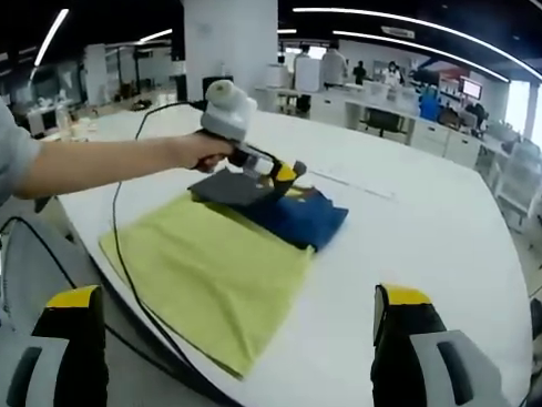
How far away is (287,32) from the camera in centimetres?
551.0

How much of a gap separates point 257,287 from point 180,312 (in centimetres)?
11.8

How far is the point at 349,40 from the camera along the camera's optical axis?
536.5 cm

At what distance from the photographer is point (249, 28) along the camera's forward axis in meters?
2.46

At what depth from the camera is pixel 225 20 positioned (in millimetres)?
2298

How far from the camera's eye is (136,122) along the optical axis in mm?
1128

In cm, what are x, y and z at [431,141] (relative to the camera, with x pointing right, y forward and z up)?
(162.7, 187.8, 56.6)

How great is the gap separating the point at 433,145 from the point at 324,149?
1811 millimetres

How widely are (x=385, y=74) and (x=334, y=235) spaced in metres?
5.95

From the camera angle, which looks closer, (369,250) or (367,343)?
(367,343)

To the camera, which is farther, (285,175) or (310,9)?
(310,9)

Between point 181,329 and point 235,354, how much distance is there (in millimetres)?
80

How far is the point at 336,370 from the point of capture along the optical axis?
8.97 inches

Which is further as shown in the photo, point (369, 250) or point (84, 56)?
point (84, 56)

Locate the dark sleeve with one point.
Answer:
(226, 187)

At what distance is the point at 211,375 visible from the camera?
0.22 m

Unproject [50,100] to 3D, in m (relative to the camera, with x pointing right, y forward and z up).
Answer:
(-5.107, 3.244, 2.376)

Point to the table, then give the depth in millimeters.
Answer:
(420, 242), 432 millimeters

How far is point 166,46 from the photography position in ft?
15.32
